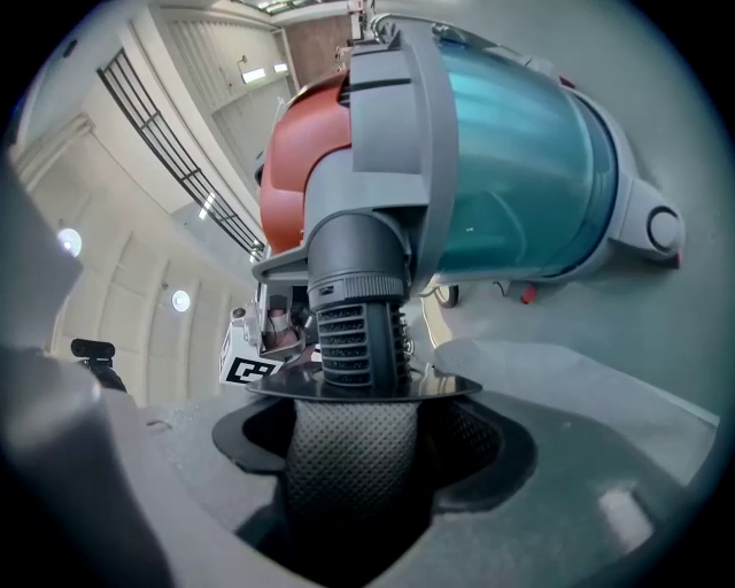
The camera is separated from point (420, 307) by 4.2 ft.
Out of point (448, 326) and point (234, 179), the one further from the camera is point (234, 179).
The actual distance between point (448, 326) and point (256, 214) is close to 12.6 ft.
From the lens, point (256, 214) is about 9.6 ft away.
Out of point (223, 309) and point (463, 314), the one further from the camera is point (223, 309).
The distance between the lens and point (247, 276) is 18.2 ft.
